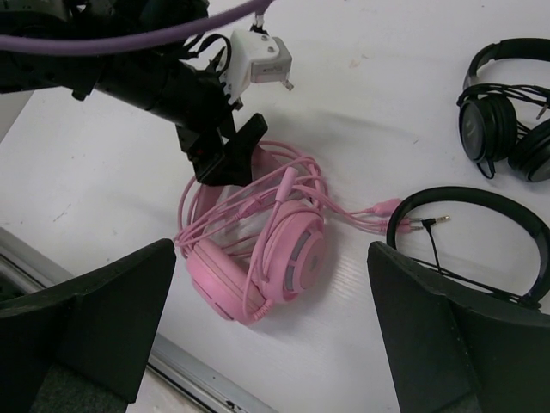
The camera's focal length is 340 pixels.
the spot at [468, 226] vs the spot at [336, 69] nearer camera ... The spot at [468, 226].
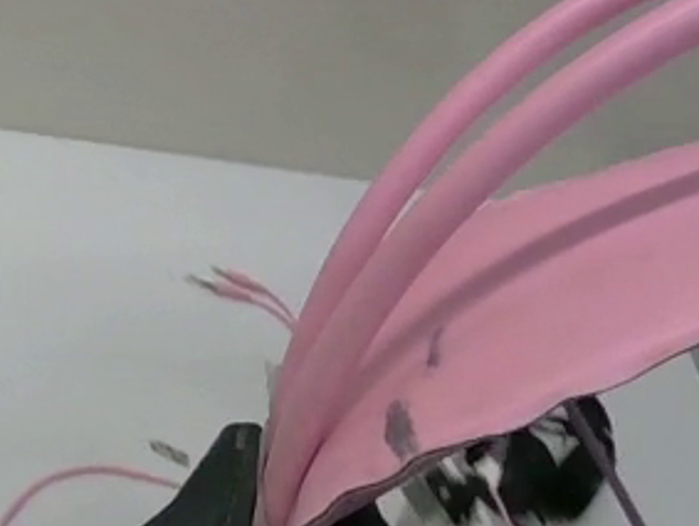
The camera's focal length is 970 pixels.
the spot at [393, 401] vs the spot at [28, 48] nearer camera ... The spot at [393, 401].
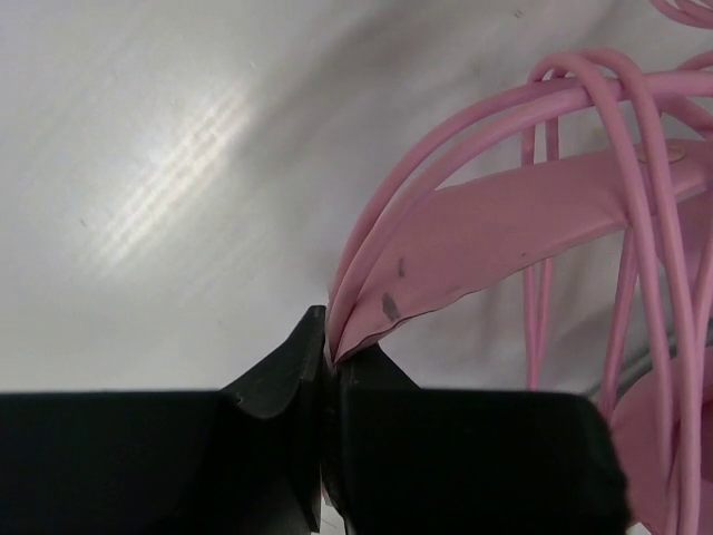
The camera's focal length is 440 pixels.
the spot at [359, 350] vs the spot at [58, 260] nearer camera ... The spot at [359, 350].
